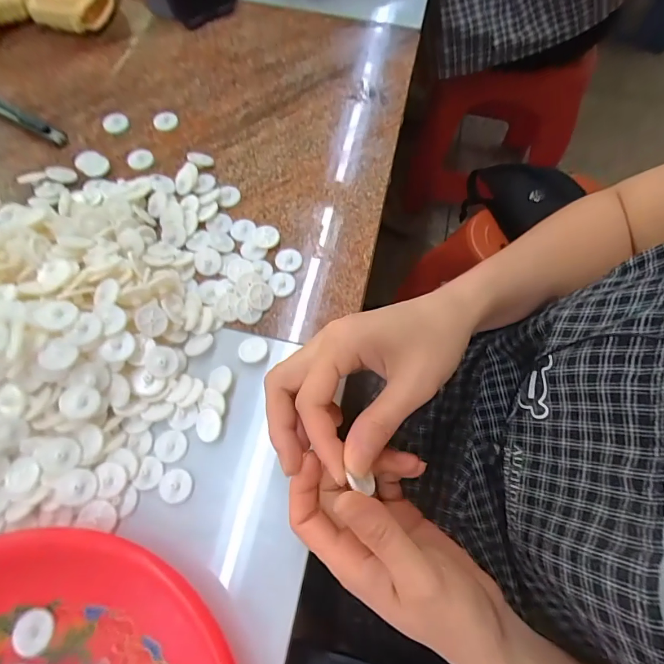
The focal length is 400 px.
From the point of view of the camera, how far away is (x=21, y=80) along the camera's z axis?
1.334 feet

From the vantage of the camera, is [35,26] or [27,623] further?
[35,26]

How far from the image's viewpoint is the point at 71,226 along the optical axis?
308mm

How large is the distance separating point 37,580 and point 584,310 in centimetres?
35.5

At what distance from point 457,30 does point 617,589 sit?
0.86 metres

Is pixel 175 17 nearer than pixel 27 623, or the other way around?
pixel 27 623

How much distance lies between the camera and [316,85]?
0.42 m

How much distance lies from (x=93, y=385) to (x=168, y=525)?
0.333 feet

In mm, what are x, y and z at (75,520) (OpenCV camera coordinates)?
(-162, 119, 255)

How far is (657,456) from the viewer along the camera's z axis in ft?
0.59

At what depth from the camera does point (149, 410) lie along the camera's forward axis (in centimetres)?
27.5

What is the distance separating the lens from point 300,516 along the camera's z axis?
0.750ft

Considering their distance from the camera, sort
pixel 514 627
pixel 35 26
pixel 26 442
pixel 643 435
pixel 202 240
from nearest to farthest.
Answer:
1. pixel 643 435
2. pixel 514 627
3. pixel 26 442
4. pixel 202 240
5. pixel 35 26

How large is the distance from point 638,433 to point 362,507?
136mm

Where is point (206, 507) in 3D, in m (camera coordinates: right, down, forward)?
(-0.082, 0.114, 0.263)

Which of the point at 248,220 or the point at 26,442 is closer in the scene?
the point at 26,442

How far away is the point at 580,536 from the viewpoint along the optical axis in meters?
0.20

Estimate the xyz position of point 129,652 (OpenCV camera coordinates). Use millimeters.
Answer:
(-115, 182, 229)

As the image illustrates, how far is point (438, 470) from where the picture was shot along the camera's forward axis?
363 millimetres

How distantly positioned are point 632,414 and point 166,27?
567 mm

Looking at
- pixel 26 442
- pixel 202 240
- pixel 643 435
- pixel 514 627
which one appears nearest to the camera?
pixel 643 435

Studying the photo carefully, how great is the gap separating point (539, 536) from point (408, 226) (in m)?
1.08

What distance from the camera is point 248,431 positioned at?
0.28m
